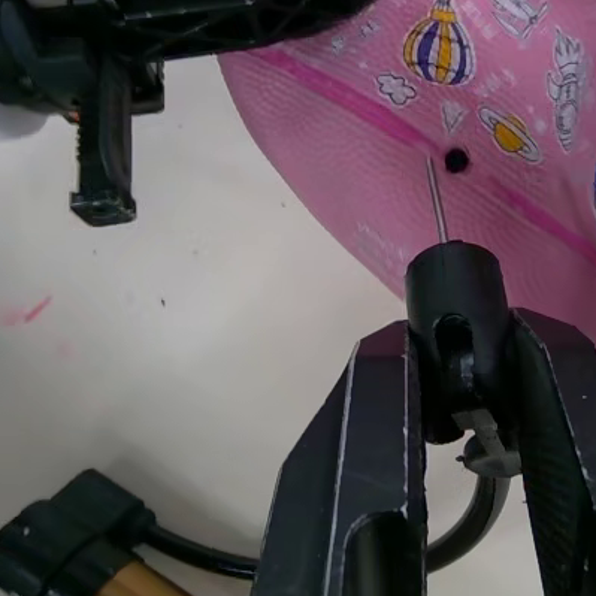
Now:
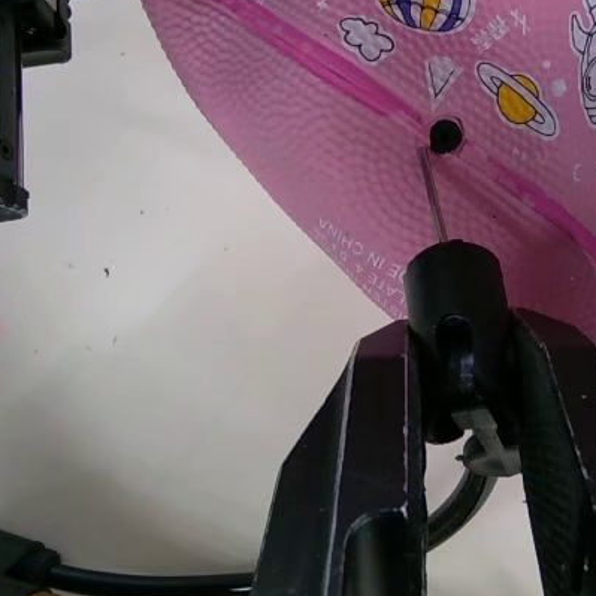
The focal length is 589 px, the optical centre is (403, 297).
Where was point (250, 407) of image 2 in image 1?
[290, 416]
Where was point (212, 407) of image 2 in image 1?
[257, 417]
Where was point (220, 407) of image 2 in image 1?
[263, 417]
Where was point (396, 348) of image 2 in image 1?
on the gripper
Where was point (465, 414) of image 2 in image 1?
on the gripper
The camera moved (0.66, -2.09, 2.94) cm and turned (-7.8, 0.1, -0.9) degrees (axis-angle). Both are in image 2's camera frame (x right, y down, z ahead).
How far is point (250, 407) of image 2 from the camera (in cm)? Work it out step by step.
In image 1: (290, 416)
Lens distortion: small
Without the rotation = (290, 416) rotated by (7.8, -0.1, 0.9) degrees = (290, 333)
Disparity in y = 333 - 407 = -74 px
Pixels from centre = 333 - 297 = 36 px
Depth = (focal length * move down - pixels from centre * move ahead) / disparity = (589 * (-2.09) - 36 * 2.94) / (-74) = (-1231.01 - 105.84) / (-74) = -1336.85 / (-74) = 18.1 cm
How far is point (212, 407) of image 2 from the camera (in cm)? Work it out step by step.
In image 1: (257, 417)
Lens distortion: small
Without the rotation = (257, 417) rotated by (7.8, -0.1, 0.9) degrees = (257, 333)
Disparity in y = 333 - 407 = -74 px
Pixels from centre = 333 - 297 = 36 px
Depth = (focal length * move down - pixels from centre * move ahead) / disparity = (589 * (-2.09) - 36 * 2.94) / (-74) = (-1231.01 - 105.84) / (-74) = -1336.85 / (-74) = 18.1 cm
